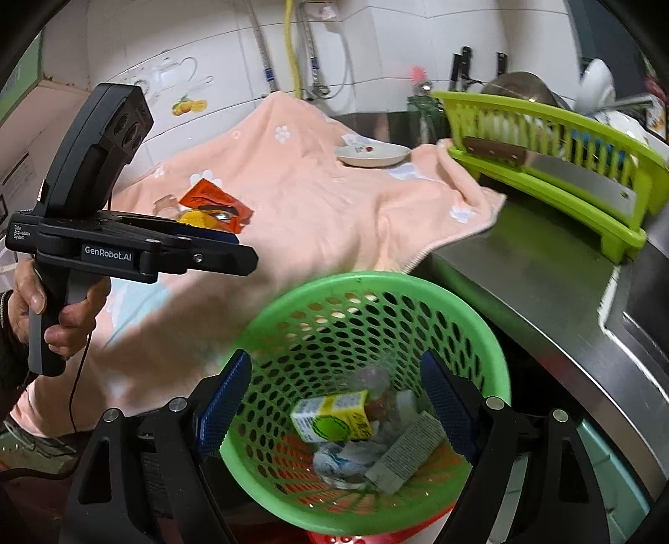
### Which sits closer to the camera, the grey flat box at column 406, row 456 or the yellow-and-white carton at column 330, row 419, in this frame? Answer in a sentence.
Comparing how far the grey flat box at column 406, row 456 and the yellow-and-white carton at column 330, row 419 are from the camera, the nearer is the grey flat box.

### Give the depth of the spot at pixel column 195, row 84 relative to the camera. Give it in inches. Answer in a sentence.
Relative to the camera, the spot at pixel column 195, row 84 sits at a depth of 18.1 in.

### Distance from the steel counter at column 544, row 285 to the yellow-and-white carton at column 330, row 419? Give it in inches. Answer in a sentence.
As the crow flies, the yellow-and-white carton at column 330, row 419 to the steel counter at column 544, row 285 is 11.2 in.

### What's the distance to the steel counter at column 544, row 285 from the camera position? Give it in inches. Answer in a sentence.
Measured from the camera, the steel counter at column 544, row 285 is 8.0 in away.

